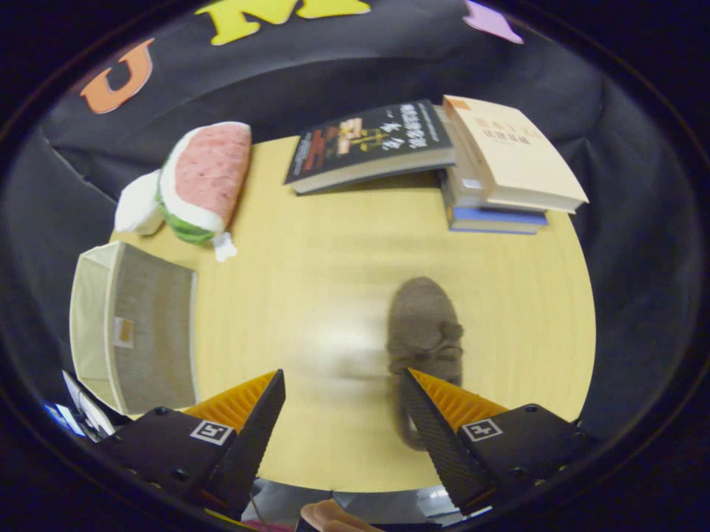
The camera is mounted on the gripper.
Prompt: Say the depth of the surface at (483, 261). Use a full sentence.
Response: Looking through the camera, the surface at (483, 261) is about 0.308 m away.

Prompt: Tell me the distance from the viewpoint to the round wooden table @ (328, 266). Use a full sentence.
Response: From the viewpoint of this photo, the round wooden table @ (328, 266) is 0.328 m away.

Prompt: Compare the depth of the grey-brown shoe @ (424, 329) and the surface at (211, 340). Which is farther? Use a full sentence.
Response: Depth comparison of the grey-brown shoe @ (424, 329) and the surface at (211, 340): the farther is the surface at (211, 340).

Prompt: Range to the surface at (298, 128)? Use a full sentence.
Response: Relative to the camera, the surface at (298, 128) sits at a depth of 0.533 m.

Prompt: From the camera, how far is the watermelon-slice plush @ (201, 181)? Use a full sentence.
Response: Measured from the camera, the watermelon-slice plush @ (201, 181) is 0.297 m away.

